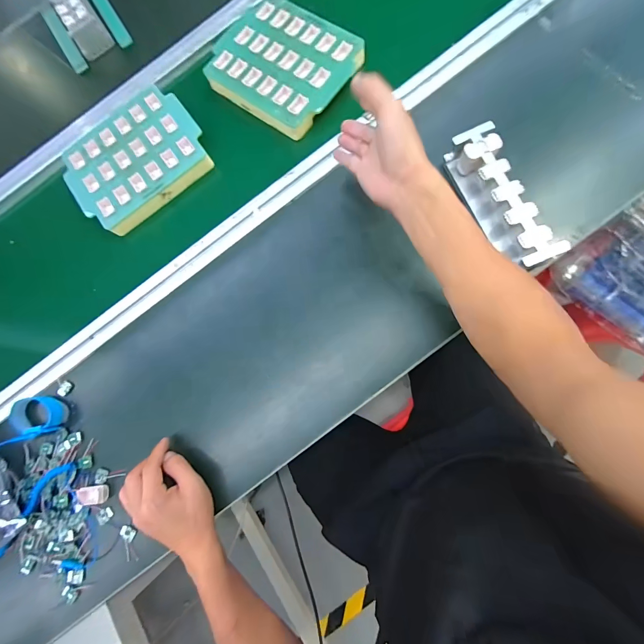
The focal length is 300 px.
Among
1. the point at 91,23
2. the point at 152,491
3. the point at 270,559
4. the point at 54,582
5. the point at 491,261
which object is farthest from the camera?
the point at 270,559

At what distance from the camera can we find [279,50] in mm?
488

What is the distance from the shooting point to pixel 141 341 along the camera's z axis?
454mm

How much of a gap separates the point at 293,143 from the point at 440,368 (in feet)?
1.452

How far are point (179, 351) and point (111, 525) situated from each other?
248 mm

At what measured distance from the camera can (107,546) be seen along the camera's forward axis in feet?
1.341

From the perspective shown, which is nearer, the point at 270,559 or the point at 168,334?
the point at 168,334

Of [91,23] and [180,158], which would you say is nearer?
[180,158]

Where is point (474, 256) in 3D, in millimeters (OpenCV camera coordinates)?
(153, -65, 304)

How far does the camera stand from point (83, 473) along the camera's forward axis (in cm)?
42.5

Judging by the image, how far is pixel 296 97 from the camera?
46.9 cm

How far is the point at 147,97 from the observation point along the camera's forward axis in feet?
1.667

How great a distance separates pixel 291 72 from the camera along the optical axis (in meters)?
0.478

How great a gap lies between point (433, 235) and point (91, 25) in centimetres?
73.6

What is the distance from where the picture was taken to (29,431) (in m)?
0.421

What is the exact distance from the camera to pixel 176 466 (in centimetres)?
38.4

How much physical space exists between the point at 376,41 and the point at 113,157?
1221 mm

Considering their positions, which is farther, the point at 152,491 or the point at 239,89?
the point at 239,89

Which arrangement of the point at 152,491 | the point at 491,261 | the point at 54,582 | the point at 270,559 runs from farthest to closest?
the point at 270,559 > the point at 54,582 > the point at 152,491 > the point at 491,261

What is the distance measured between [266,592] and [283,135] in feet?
3.912

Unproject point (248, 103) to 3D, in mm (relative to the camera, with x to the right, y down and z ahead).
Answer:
(-120, -355, 493)

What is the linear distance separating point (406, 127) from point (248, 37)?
407 millimetres

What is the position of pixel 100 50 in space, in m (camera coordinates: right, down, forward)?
(-0.416, -0.510, 0.569)
